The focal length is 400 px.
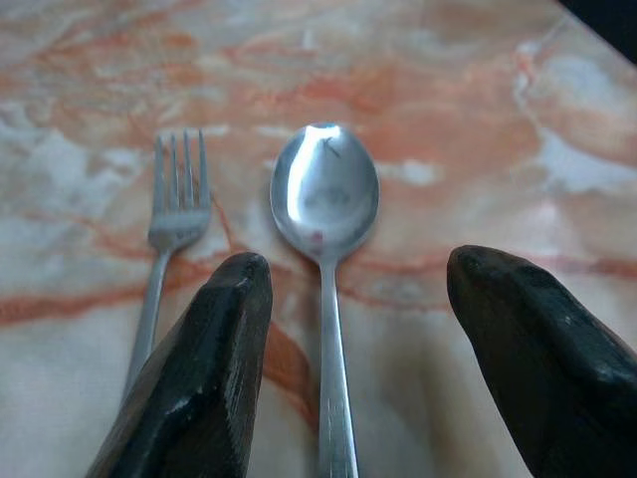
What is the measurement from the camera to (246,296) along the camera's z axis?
0.077 metres

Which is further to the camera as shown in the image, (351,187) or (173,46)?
(173,46)

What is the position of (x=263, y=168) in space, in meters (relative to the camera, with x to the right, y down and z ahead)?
(-0.025, -0.029, 0.180)

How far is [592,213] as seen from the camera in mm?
150

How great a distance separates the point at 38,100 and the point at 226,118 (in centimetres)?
12.6

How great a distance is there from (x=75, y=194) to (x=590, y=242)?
0.208m

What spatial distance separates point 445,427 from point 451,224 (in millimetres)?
73

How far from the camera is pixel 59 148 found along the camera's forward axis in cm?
20.5

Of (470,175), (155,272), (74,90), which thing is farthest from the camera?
(74,90)

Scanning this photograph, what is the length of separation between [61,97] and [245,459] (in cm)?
25.3

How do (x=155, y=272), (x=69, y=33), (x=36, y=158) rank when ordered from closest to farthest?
(x=155, y=272) < (x=36, y=158) < (x=69, y=33)

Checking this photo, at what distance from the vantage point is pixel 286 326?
12.7cm

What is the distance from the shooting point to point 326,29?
11.05 inches

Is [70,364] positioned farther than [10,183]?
No

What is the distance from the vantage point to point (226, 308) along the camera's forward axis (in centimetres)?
7.2

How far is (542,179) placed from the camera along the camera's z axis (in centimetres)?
16.4

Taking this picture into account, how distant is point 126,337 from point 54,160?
0.394ft

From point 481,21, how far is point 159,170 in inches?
9.12

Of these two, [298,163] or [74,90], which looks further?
[74,90]

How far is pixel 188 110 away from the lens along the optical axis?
22.1cm

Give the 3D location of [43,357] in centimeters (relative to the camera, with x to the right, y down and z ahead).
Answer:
(-8.6, 3.9, 12.6)

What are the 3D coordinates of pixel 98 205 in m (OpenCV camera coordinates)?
(-0.095, -0.012, 0.172)

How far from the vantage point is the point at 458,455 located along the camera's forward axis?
0.326 feet
